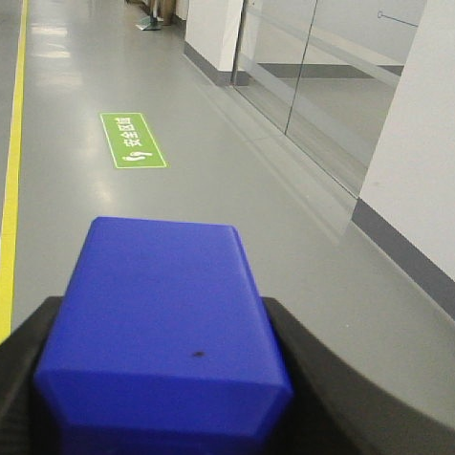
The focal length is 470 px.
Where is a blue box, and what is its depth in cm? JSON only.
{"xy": [160, 365], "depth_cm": 8.7}
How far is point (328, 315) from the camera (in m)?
1.558
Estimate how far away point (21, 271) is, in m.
1.608
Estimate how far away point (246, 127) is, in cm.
290.5
